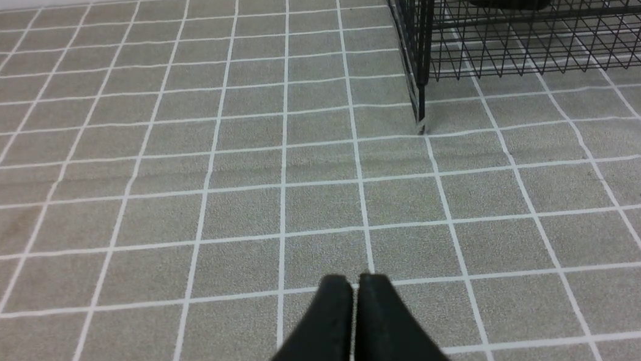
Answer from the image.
Does the spot at pixel (112, 303) lie farther from the camera than the spot at pixel (248, 179)? Yes or no?
No.

Which lies at the greater depth: the spot at pixel (632, 298) or the spot at pixel (213, 146)?
The spot at pixel (213, 146).

How far is the spot at pixel (213, 146) located from the spot at pixel (632, 298)? Answer in centimetres.
26.3 centimetres.

Determine whether the spot at pixel (343, 315) or the spot at pixel (260, 258) is closer to the camera.
The spot at pixel (343, 315).

i need the depth for the spot at pixel (592, 178)
Answer in centimetres.
33.1 centimetres.

How far apart are the spot at pixel (248, 179) and the spot at pixel (260, 258) in real space, point to point? Answer in centimetres.
6.5 centimetres.

